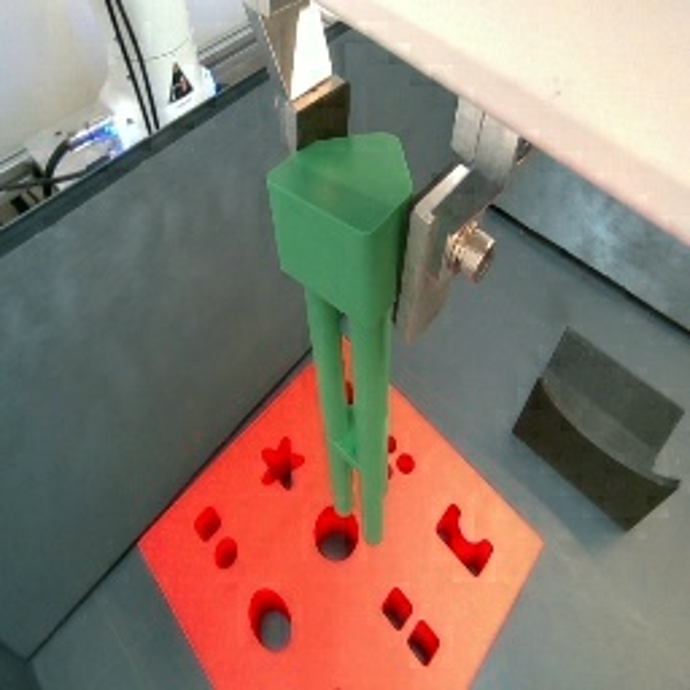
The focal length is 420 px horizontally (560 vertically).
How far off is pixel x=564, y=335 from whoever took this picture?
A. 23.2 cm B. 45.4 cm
B
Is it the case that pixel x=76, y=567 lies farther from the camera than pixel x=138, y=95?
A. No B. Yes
A
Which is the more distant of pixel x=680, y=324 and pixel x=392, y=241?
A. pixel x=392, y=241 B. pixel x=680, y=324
B
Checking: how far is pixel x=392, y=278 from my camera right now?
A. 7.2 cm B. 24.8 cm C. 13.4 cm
C
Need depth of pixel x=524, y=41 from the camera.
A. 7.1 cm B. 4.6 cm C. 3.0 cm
A
